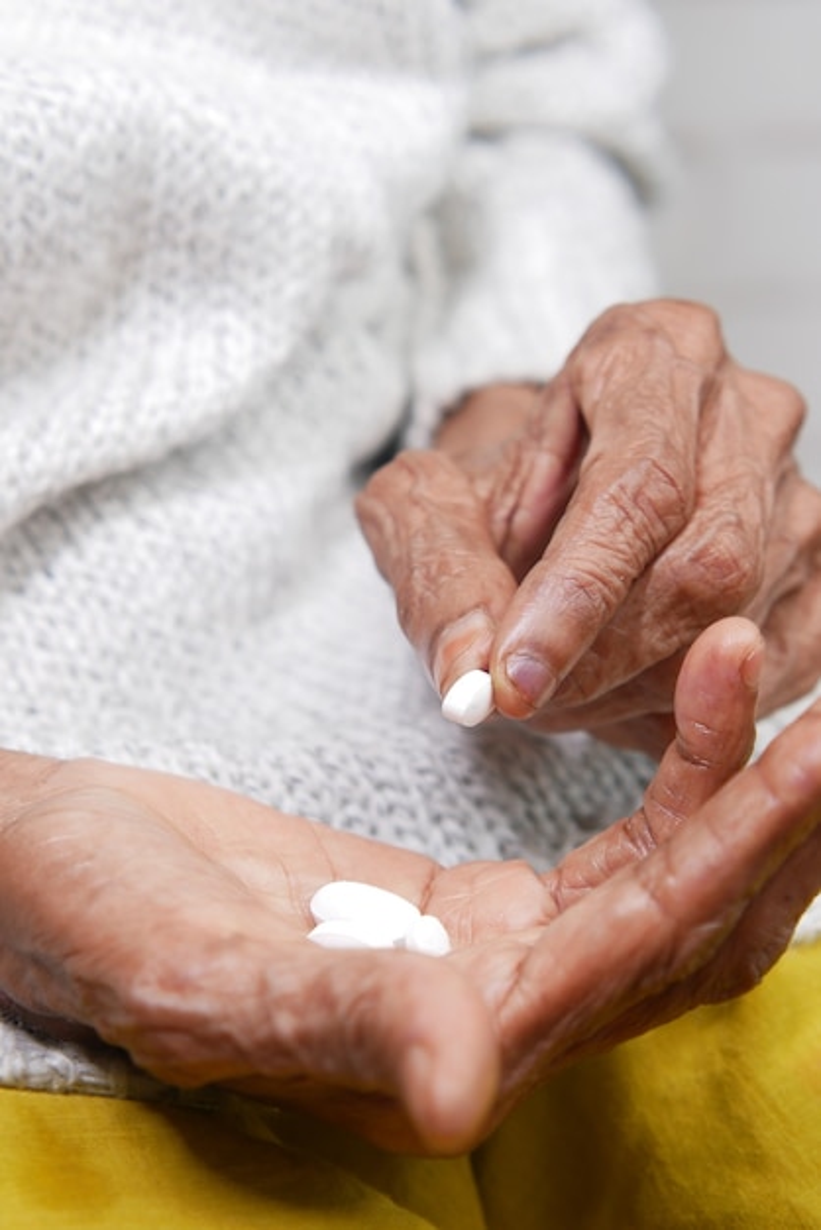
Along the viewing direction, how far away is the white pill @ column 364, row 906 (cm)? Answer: Estimated at 35.2 cm.
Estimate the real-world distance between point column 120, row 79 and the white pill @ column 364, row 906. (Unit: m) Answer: Best guess: 0.176 m.
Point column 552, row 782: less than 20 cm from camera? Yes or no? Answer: no
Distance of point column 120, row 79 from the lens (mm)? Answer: It's roughly 432 mm from the lens.
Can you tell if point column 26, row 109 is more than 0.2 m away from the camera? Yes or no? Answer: yes
